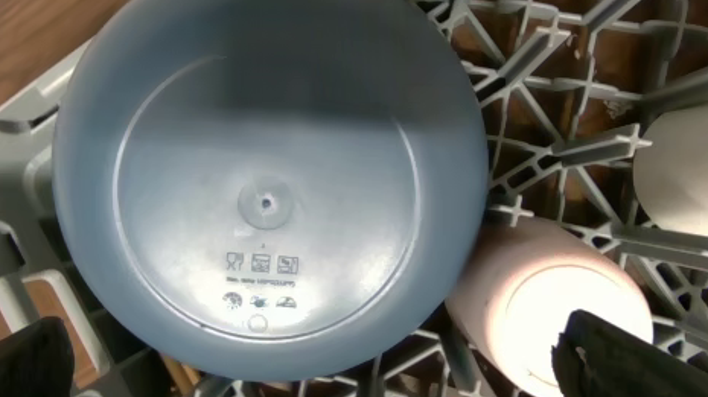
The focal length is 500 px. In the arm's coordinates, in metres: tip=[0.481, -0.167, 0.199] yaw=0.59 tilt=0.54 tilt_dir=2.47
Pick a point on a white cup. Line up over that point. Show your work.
White cup: at (539, 276)
Where the gripper would land: (353, 286)
Error right in the image ≈ 0.068 m
Error up in the image ≈ 0.006 m
Image right, in the arm's axes = (cos(yaw), sin(yaw)) = (cos(0.59), sin(0.59)) = (0.831, 0.556)
Image up, in the arm's axes = (-sin(yaw), cos(yaw)) = (-0.556, 0.831)
Move = error right × image right + error up × image up = 0.068 × (0.831, 0.556) + 0.006 × (-0.556, 0.831) = (0.053, 0.043) m
New position = tip + move = (0.481, -0.167) + (0.053, 0.043) = (0.534, -0.124) m
Length of the move = √(0.053² + 0.043²) = 0.068 m
Already lined up (within 0.02 m)? 0.068 ≥ 0.02, so no
